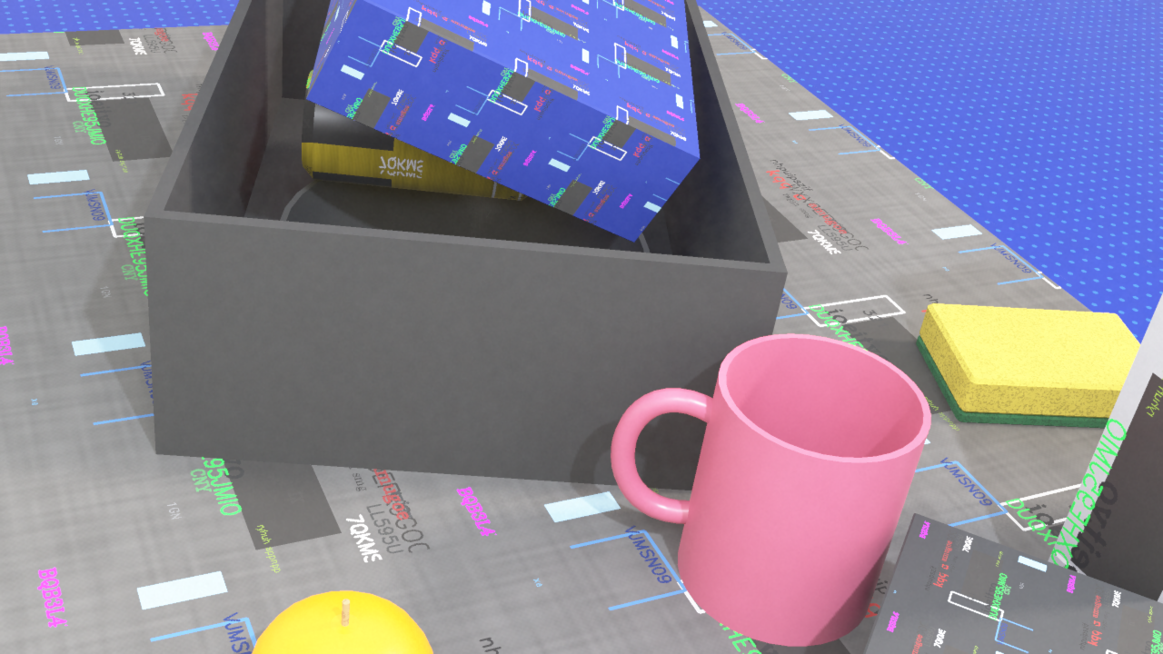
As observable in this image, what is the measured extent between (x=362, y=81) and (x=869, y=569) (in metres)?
0.295

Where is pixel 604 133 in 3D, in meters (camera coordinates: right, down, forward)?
(0.010, -0.086, 0.610)

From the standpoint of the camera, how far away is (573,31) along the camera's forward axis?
634mm

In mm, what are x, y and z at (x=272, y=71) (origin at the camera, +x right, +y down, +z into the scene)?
(-192, -159, 851)

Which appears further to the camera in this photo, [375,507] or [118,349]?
[118,349]

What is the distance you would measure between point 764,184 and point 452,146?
0.342 m

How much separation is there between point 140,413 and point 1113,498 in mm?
421

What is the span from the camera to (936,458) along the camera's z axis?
0.677m

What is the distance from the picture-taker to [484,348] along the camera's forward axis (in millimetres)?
581

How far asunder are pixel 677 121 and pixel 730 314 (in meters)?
0.104

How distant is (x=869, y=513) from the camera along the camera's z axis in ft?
1.717

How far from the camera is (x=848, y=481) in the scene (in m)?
0.510

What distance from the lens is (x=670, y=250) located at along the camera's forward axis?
81.0cm

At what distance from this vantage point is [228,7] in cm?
324.5

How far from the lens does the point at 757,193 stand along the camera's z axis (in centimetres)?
62.5

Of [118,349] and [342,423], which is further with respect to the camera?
[118,349]

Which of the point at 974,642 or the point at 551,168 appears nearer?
the point at 974,642
